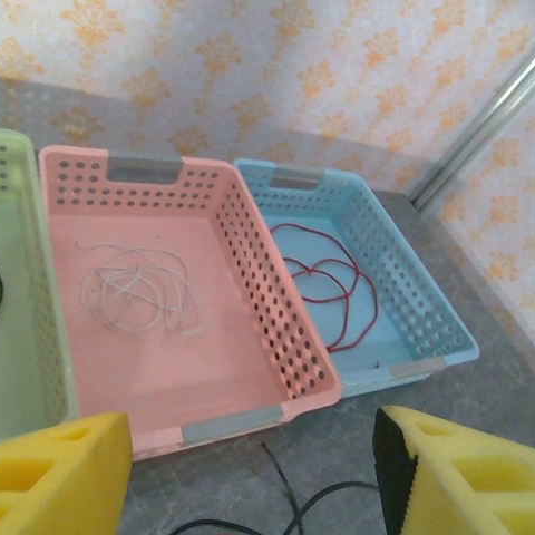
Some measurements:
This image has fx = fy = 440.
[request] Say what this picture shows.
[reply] Three plastic baskets in green, pink and blue sit side by side on a grey surface, with yellow gripper fingers at the bottom edge of the view.
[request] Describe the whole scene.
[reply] Pastel baskets with perforated sides are lined up on a grey surface against pale walls with an orange floral pattern. A tangled white cord lies in the pink basket and a red one in the blue basket, while a black cord lies on the surface in front. Two yellow gripper fingers reach in from the bottom corners.
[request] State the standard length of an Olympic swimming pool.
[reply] 50 metres
[request] Which sits nearest the claw tips: the green basket seen at (51,334) or the pink basket seen at (252,268)?
[reply] the green basket
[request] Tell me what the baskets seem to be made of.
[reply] Plastic
